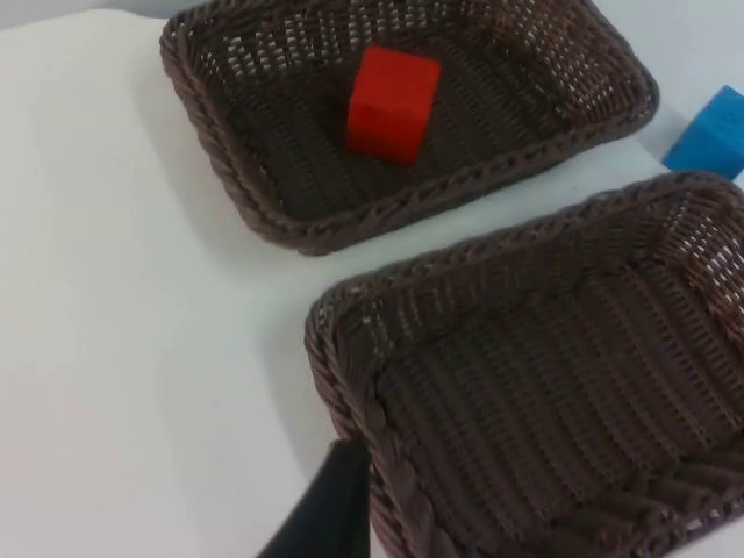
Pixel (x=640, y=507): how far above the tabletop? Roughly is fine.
about 4 centimetres

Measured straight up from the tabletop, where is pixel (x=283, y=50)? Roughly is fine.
about 4 centimetres

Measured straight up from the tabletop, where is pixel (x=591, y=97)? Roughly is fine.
about 4 centimetres

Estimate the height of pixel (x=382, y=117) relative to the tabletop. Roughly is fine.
about 6 centimetres

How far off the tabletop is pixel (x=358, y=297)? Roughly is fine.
about 6 centimetres

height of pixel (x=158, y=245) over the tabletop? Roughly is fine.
about 0 centimetres

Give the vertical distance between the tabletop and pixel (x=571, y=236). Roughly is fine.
about 5 centimetres

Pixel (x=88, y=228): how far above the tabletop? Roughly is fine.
about 0 centimetres

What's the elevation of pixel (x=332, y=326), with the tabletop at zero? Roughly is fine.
about 6 centimetres

